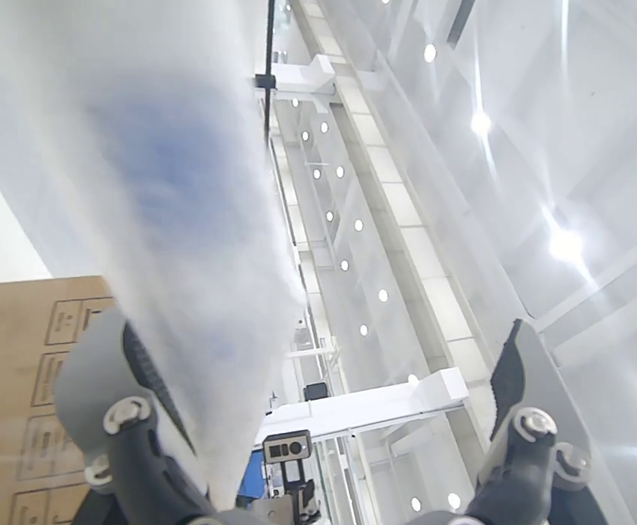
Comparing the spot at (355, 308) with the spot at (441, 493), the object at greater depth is the spot at (355, 308).
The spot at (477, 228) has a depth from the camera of 18 feet.
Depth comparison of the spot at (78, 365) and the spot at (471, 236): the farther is the spot at (471, 236).
